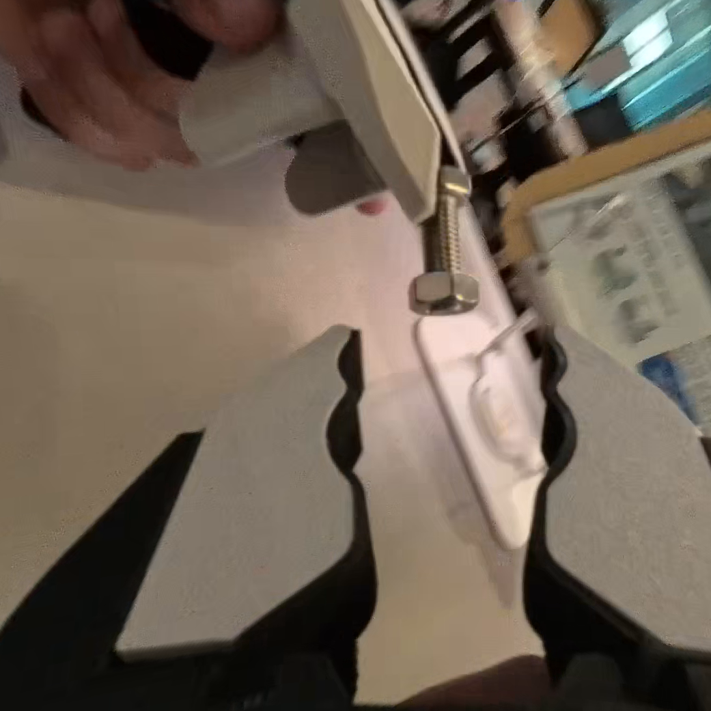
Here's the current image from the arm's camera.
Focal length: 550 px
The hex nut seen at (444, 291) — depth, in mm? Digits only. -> 134
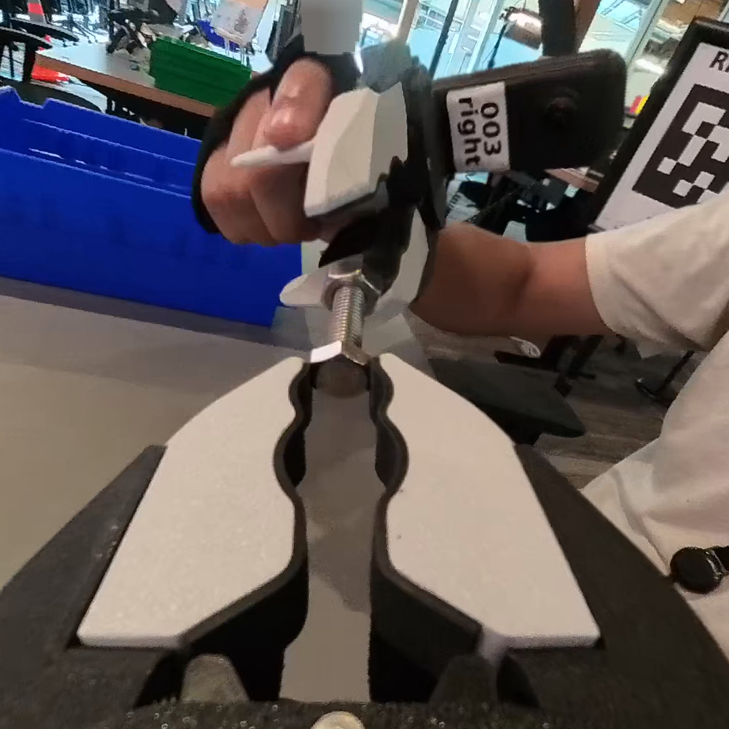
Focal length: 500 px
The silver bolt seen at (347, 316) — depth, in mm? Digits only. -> 141
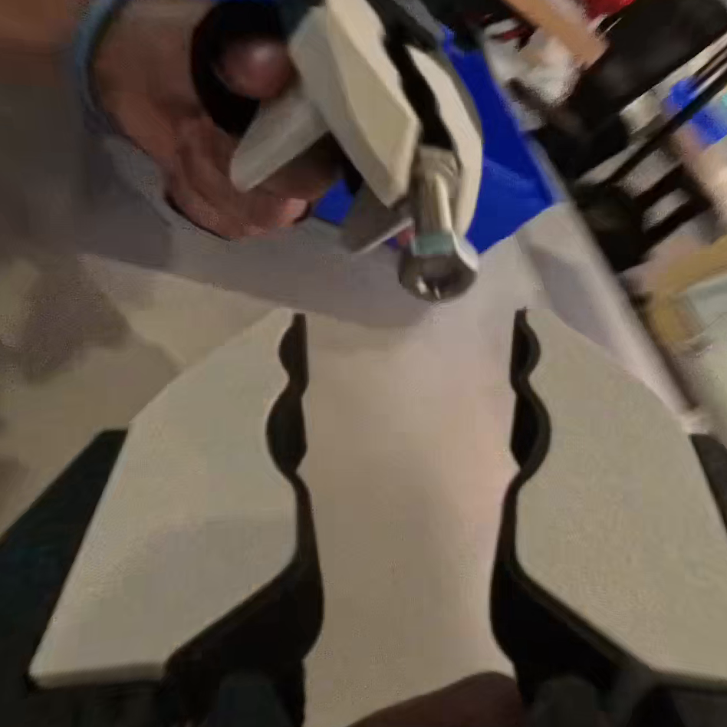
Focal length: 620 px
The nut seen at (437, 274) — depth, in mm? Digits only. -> 144
